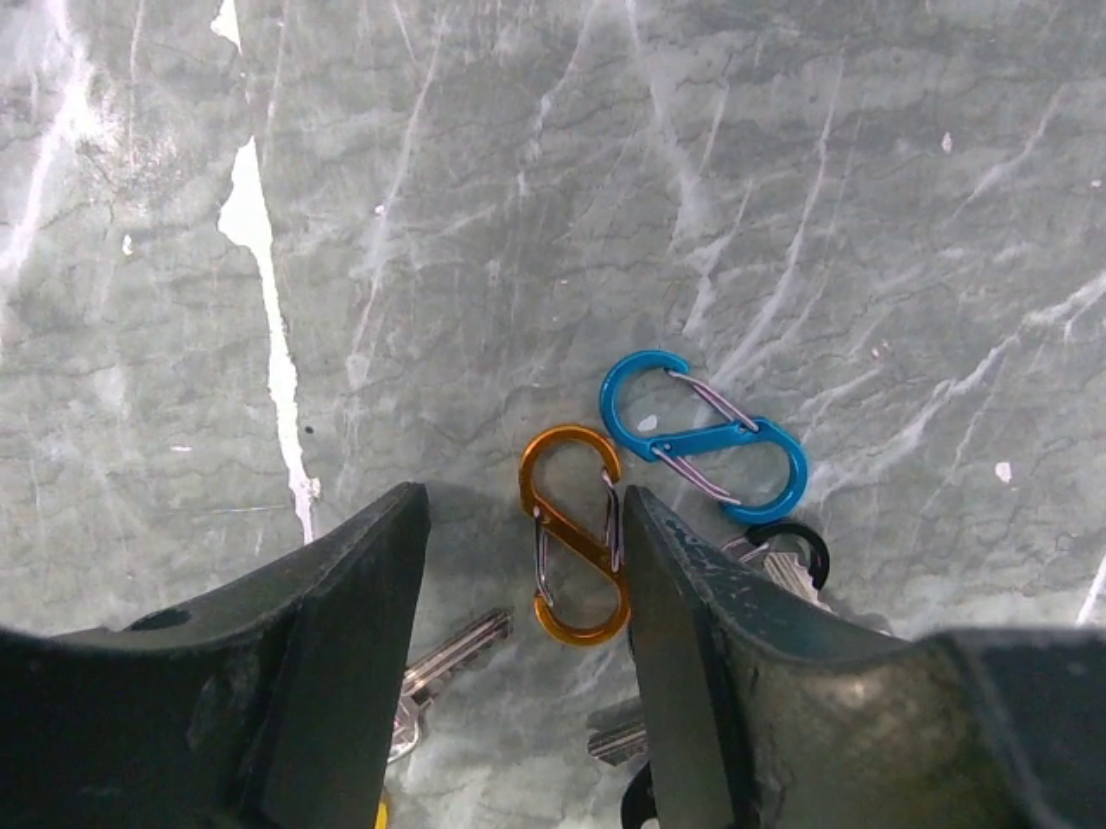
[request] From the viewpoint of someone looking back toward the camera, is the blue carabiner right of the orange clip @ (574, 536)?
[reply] no
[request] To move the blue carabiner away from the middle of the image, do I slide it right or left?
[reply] right
